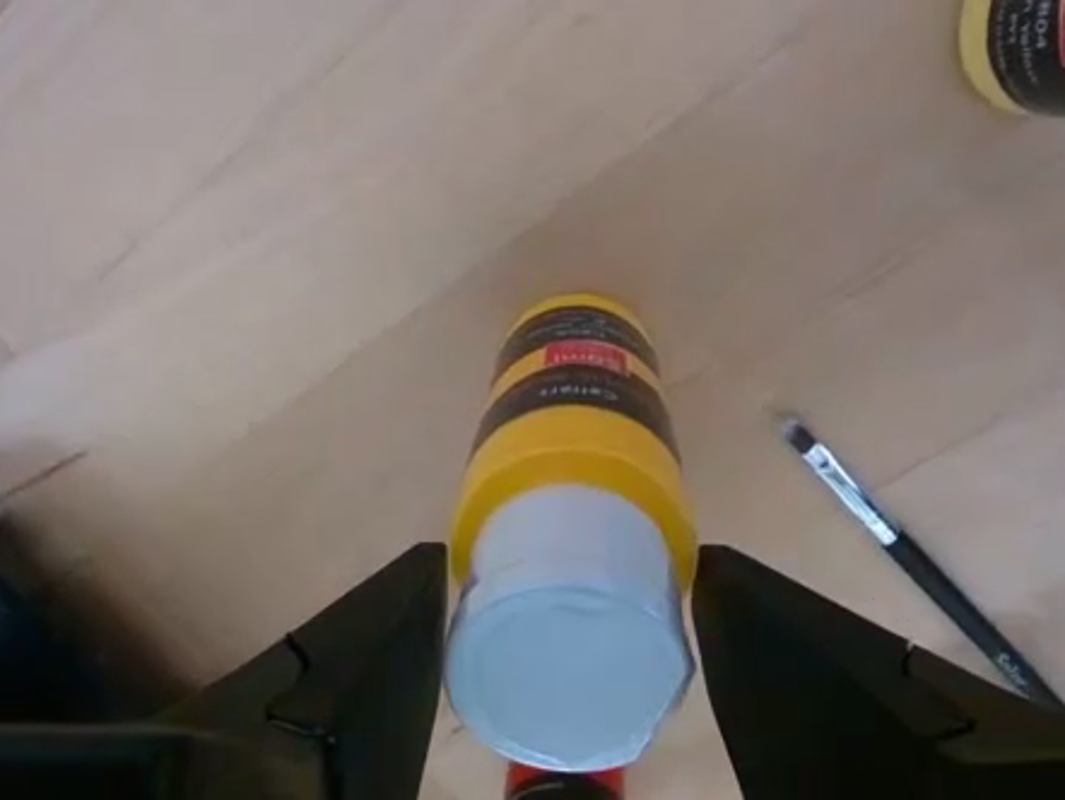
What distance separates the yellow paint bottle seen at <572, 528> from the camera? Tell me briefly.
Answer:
The camera sees the yellow paint bottle seen at <572, 528> at a depth of 92mm.
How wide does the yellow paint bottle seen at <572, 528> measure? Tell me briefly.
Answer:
To grasp the yellow paint bottle seen at <572, 528>, the gripper must open about 32mm.
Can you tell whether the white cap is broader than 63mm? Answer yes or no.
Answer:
No
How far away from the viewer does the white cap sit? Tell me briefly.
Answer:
The range from the camera to the white cap is 86mm.
